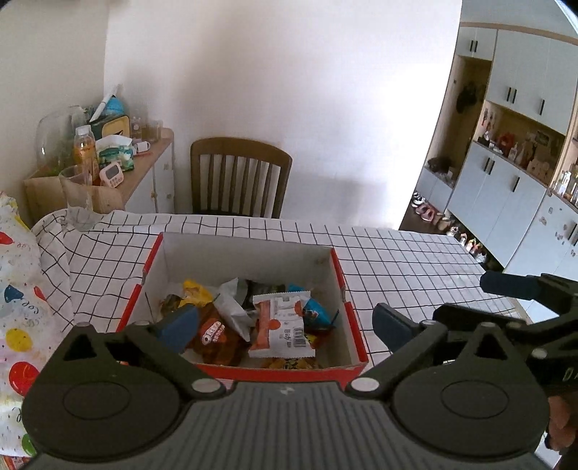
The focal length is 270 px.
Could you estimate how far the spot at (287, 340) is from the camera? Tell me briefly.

About 282 mm.

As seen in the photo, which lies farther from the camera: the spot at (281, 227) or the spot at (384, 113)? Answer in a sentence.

That's the spot at (384, 113).

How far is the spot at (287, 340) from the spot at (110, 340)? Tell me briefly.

Roughly 228 mm in a straight line.

